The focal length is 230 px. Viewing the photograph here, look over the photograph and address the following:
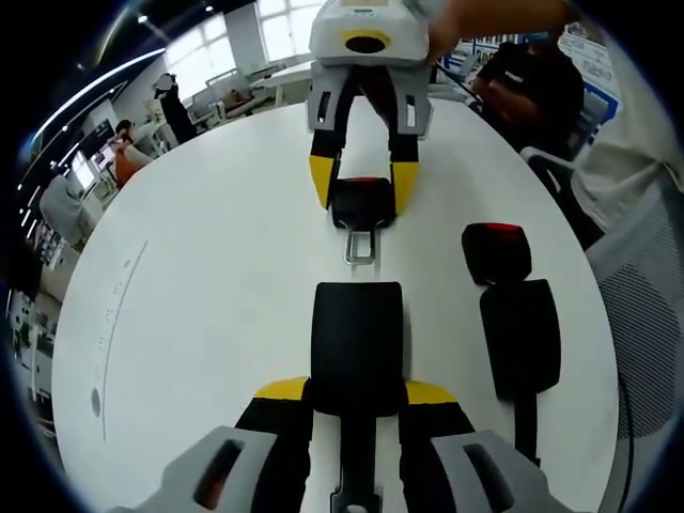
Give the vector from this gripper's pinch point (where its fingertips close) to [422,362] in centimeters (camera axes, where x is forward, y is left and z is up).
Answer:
(1.2, -4.1, 0.3)

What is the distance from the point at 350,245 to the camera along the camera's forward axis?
0.179m

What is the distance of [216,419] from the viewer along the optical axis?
0.113m

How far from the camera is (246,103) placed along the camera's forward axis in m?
1.712

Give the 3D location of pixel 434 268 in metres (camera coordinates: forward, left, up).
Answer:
(0.162, -0.063, 0.003)

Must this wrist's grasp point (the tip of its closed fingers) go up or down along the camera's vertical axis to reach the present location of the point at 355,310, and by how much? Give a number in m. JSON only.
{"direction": "up", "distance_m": 0.039}

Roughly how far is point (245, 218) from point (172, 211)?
16.8 centimetres

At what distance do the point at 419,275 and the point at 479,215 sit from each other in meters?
0.097

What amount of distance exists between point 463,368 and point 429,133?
32.6 centimetres

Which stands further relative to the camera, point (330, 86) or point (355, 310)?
point (330, 86)

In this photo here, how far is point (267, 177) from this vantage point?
25.0cm

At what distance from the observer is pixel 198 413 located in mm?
115

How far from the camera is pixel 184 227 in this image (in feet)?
0.739

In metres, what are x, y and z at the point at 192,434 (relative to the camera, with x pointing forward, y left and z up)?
(0.104, 0.118, -0.120)

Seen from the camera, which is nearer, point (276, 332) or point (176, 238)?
point (276, 332)

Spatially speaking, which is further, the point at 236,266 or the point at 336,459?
the point at 236,266

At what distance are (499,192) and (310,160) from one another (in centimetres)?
20.5

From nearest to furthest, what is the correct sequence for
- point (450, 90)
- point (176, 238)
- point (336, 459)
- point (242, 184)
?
1. point (336, 459)
2. point (176, 238)
3. point (242, 184)
4. point (450, 90)

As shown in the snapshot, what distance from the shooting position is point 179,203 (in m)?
0.260

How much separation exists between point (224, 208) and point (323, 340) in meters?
0.211

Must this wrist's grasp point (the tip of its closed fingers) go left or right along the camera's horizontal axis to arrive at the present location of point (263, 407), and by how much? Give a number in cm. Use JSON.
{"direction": "left", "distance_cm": 3.8}

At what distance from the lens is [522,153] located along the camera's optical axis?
486mm

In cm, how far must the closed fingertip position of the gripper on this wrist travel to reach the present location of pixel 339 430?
3.6

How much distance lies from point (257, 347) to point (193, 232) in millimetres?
172

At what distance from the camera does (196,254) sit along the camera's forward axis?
19.6 cm

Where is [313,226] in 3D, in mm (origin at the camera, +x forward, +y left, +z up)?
(196, 33, 41)

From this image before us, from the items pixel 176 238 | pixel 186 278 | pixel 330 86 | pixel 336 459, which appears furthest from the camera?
pixel 176 238
